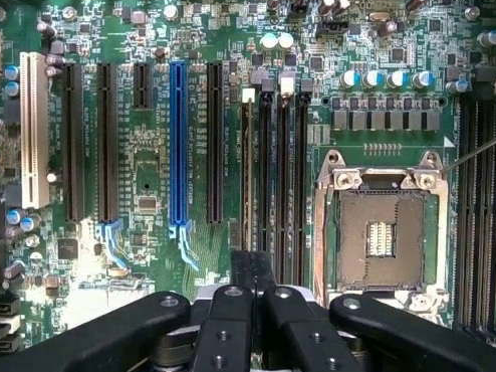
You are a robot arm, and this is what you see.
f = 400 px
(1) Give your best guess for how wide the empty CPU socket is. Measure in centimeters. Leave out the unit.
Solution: 4.7
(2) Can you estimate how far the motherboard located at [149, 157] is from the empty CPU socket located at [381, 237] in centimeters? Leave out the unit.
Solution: 14.1
